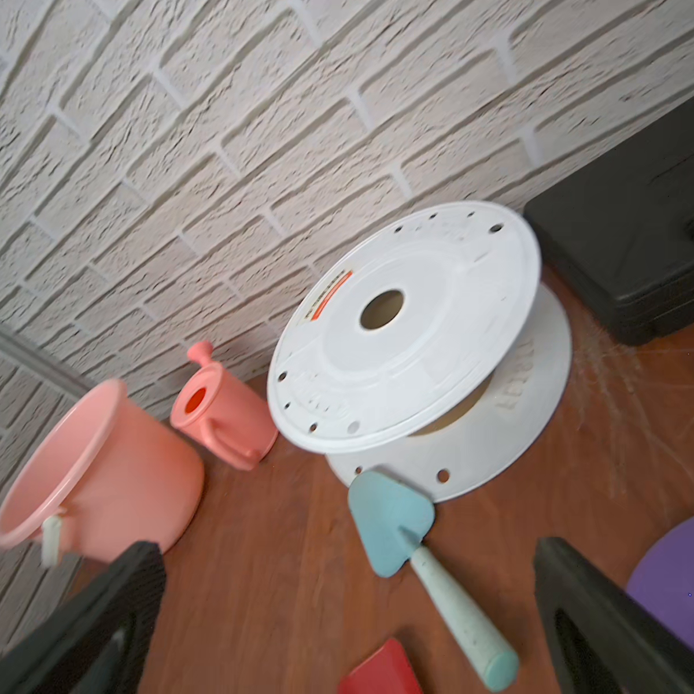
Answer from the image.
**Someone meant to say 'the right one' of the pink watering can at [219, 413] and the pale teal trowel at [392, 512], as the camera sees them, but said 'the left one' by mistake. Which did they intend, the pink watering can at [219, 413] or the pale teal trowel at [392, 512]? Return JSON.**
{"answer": "the pale teal trowel"}

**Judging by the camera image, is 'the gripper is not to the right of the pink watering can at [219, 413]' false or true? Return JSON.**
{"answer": "false"}

